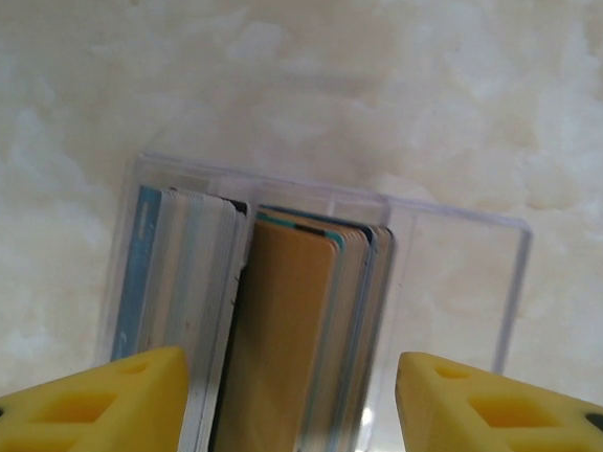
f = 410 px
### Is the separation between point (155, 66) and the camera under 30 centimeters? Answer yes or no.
Yes.

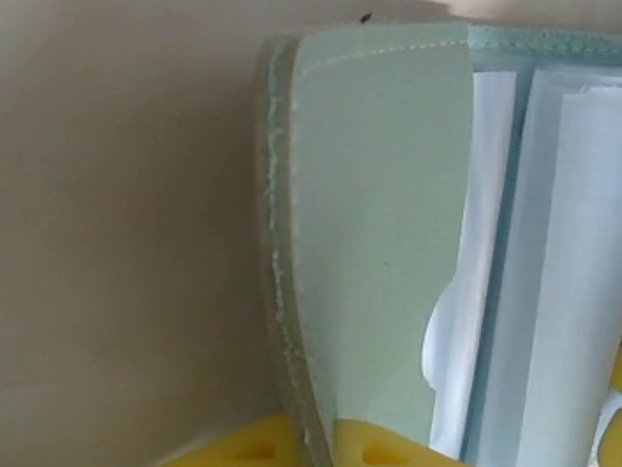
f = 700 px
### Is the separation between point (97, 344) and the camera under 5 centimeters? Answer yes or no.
No.

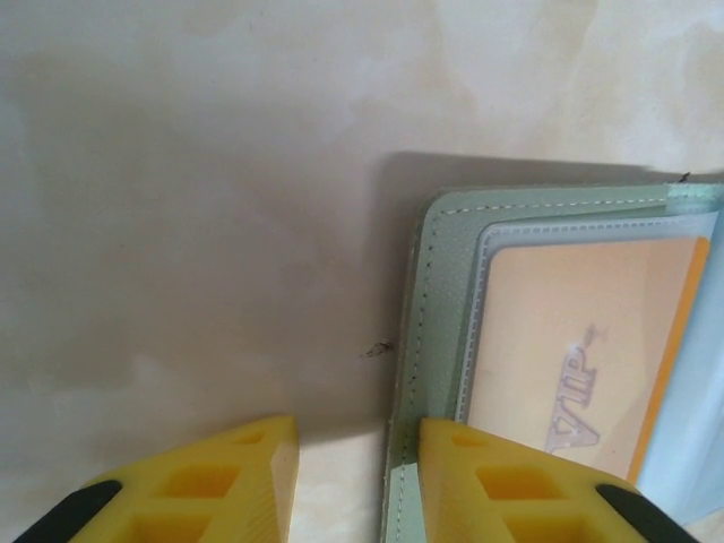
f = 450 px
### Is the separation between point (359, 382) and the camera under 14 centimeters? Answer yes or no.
Yes.

